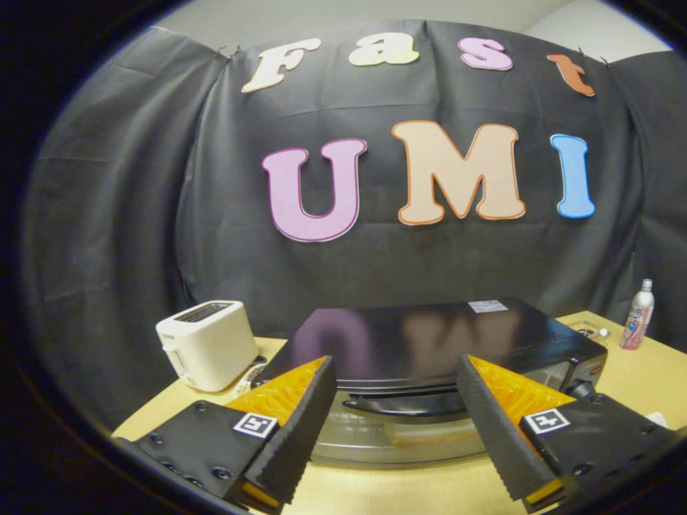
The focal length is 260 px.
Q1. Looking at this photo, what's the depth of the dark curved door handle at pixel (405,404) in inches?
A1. 6.0 inches

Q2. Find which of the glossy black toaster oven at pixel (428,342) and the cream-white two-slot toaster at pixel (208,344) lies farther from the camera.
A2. the cream-white two-slot toaster

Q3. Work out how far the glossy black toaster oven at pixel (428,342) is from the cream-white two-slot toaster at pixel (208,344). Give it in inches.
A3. 14.9 inches

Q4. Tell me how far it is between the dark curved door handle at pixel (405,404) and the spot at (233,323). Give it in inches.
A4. 17.1 inches

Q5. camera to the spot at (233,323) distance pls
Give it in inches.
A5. 19.2 inches

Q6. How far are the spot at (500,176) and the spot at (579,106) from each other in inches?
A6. 21.9 inches

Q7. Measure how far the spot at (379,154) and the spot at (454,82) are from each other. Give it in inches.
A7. 14.8 inches

